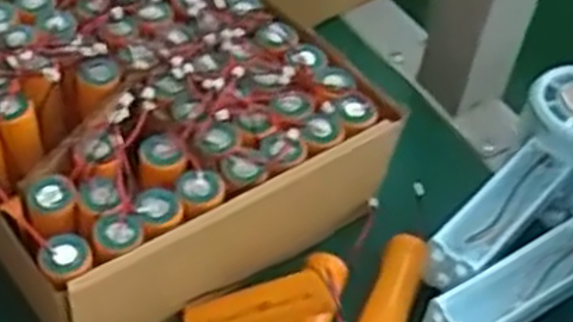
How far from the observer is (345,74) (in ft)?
1.588

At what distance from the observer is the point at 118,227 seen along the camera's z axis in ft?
1.353

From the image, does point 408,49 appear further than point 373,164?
Yes

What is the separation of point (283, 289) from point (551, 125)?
17.1 cm

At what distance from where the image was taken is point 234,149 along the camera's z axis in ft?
1.472

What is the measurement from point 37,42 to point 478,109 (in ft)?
0.833

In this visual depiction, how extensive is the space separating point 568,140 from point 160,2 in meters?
0.223

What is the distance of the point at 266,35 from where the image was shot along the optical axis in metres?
0.497

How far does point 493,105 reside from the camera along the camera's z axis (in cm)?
56.6

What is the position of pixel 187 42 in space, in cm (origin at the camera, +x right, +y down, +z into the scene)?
(-5.1, -6.1, 48.8)

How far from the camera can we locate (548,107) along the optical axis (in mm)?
503

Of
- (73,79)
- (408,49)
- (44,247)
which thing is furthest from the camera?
(408,49)

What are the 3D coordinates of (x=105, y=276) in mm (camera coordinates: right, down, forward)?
(-76, 49, 399)

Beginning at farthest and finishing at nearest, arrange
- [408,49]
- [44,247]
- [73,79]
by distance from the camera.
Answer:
[408,49]
[73,79]
[44,247]

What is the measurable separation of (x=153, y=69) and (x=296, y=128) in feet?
0.257

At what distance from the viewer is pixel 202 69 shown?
478 mm

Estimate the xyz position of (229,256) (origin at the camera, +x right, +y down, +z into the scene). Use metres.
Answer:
(-0.027, 0.045, 0.445)

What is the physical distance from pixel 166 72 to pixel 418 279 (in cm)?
16.1

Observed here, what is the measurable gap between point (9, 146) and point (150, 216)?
8.6 cm

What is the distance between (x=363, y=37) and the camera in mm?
610

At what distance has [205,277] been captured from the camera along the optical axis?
1.460 feet

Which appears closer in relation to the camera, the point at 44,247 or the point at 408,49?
the point at 44,247

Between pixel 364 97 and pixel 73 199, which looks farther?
pixel 364 97
